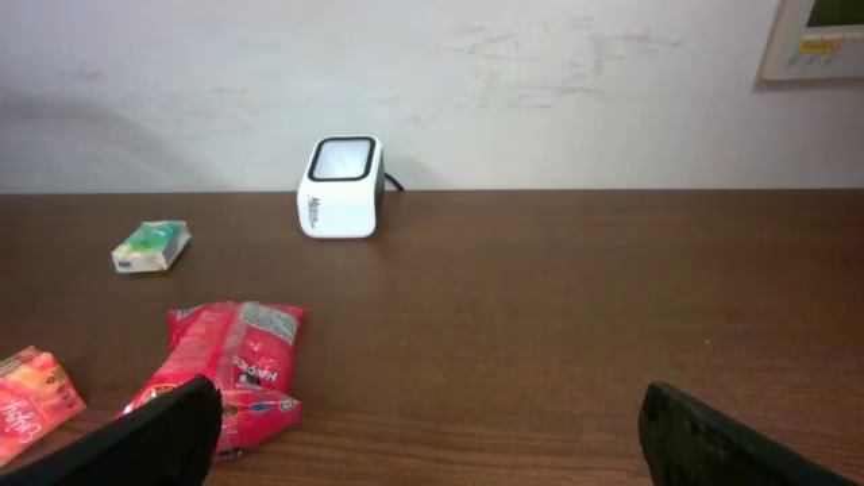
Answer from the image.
Q: Q: how far are the fingertips from the barcode located at <262, 317>?
A: 27.4 centimetres
Q: If the hand keeps moving straight where it points, how far until the fingertips are level with the orange packet located at <41, 400>?
A: 14.1 centimetres
Q: How far is the orange packet located at <41, 400> displaced sideways from the gripper fingers?
A: 25.4 centimetres left
